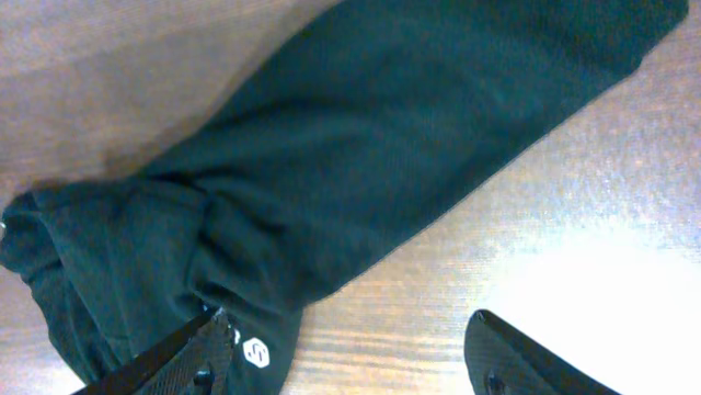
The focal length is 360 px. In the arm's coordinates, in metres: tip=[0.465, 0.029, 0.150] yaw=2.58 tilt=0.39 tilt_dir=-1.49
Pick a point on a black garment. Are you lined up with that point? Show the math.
Black garment: pixel (414, 88)
Where the gripper would land: (402, 223)
Gap right in the image ≈ 0.005 m
Gap up in the image ≈ 0.087 m
Image right, in the arm's axes = (cos(yaw), sin(yaw)) = (cos(2.58), sin(2.58)) = (-0.846, 0.533)
Image up, in the arm's axes = (-sin(yaw), cos(yaw)) = (-0.533, -0.846)
Move = gap right × image right + gap up × image up = 0.005 × (-0.846, 0.533) + 0.087 × (-0.533, -0.846) = (-0.051, -0.071) m
New position = tip + move = (0.465, 0.029) + (-0.051, -0.071) = (0.414, -0.042) m
Distance to move = √((-0.051)² + (-0.071)²) = 0.087 m
Lined up (within 0.02 m)? 0.087 ≥ 0.02, so no
